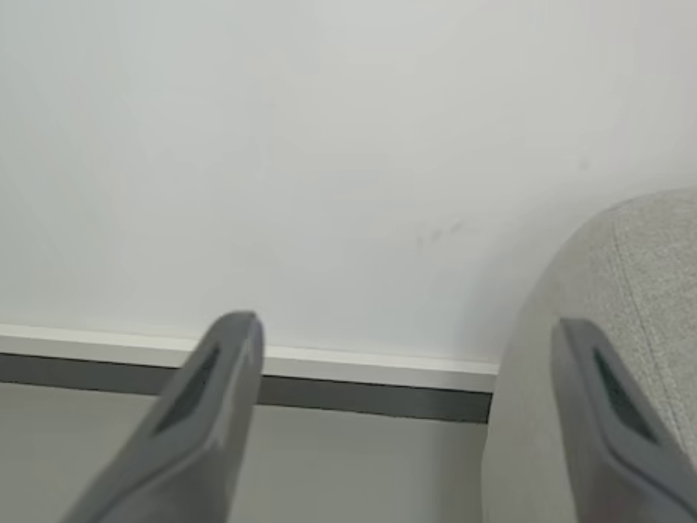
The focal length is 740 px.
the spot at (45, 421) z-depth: 68.6 cm
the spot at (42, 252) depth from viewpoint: 64.0 cm
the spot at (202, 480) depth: 8.5 cm
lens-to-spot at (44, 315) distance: 67.9 cm
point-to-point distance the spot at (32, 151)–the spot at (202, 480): 56.1 cm
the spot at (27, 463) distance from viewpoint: 64.5 cm
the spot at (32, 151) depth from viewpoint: 58.6 cm
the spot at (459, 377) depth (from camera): 66.3 cm
